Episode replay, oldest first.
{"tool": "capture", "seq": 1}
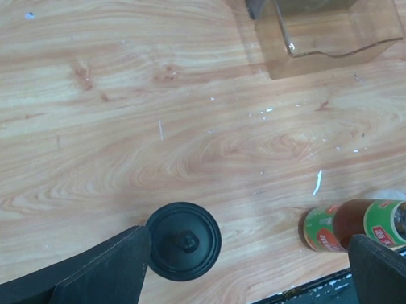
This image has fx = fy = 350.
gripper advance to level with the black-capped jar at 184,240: 6.0 centimeters
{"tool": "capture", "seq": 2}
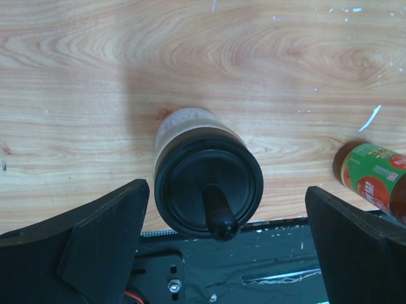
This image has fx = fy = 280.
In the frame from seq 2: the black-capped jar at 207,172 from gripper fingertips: 1.4 centimeters
